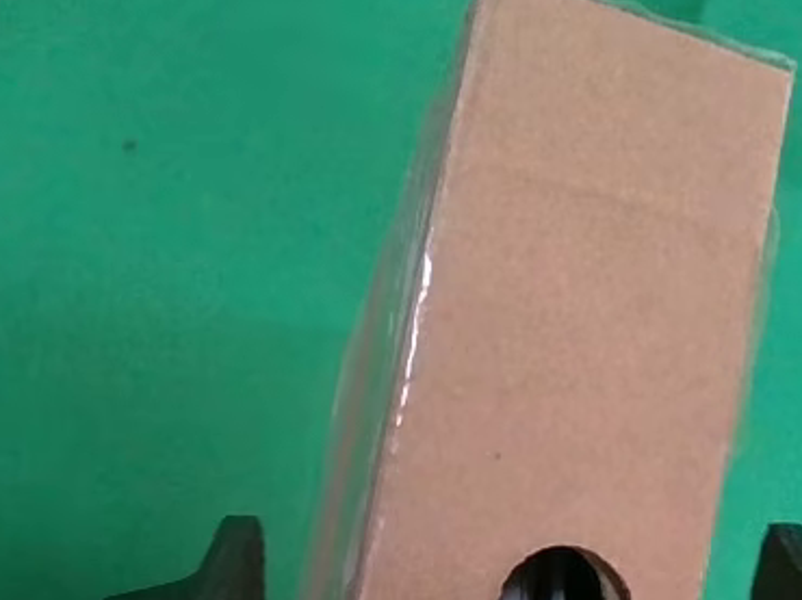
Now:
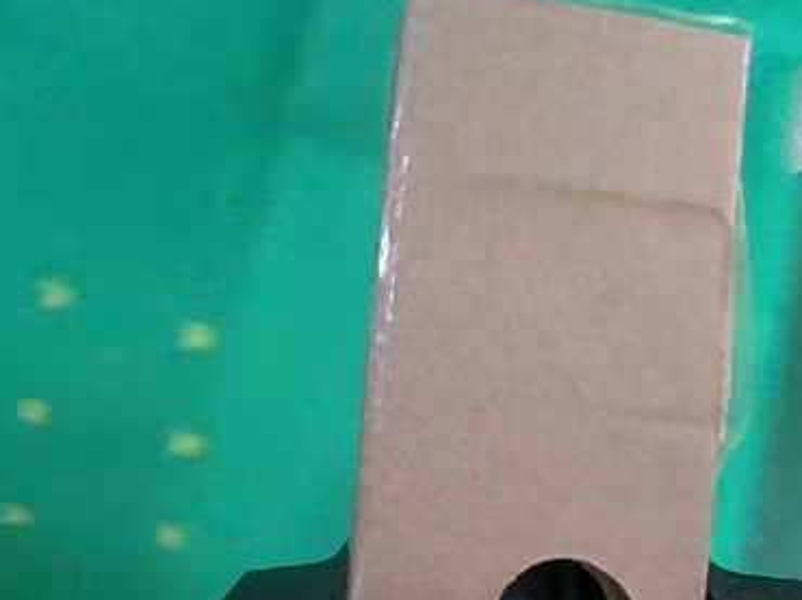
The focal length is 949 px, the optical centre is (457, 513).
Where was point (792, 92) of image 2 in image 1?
out of view
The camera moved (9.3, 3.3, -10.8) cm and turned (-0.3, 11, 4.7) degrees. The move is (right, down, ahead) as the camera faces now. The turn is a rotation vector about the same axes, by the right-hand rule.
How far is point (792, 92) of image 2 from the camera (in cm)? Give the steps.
Same point in image 1: out of view, so can't triangulate
Depth by eye ≈ 64.0 cm
